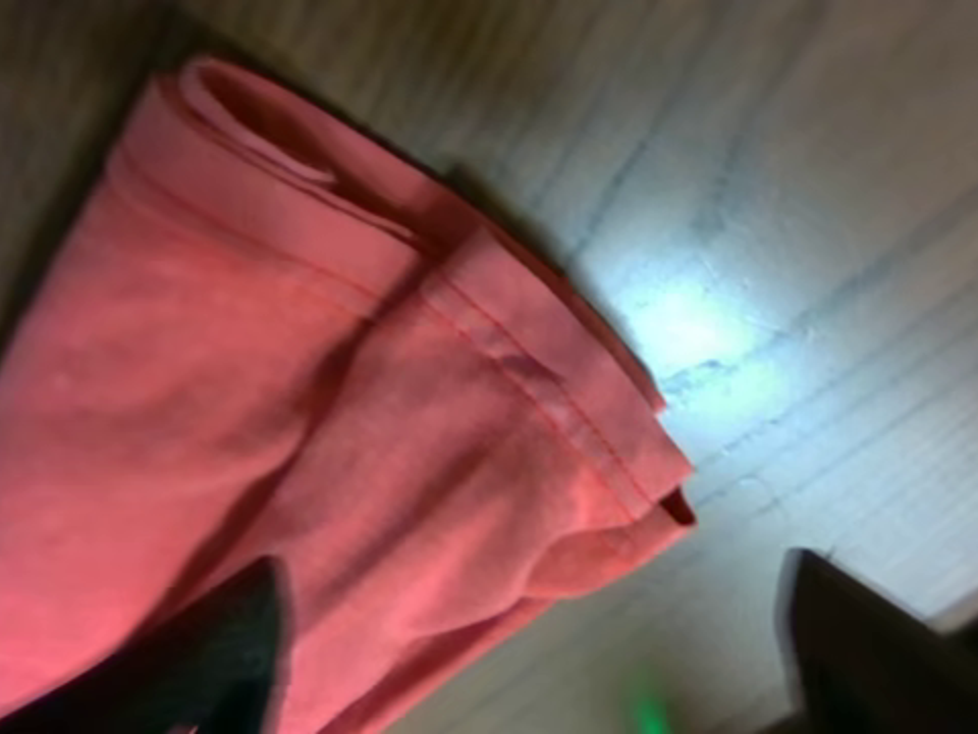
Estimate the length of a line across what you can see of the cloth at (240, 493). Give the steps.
Real span: about 14.7 cm
Edges: (0, 365), (508, 635)
Span in pixels = sqrt((508 - 0)^2 + (635 - 365)^2) = 575 px
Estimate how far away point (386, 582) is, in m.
0.152
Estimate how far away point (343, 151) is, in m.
0.127
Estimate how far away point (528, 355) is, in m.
0.133
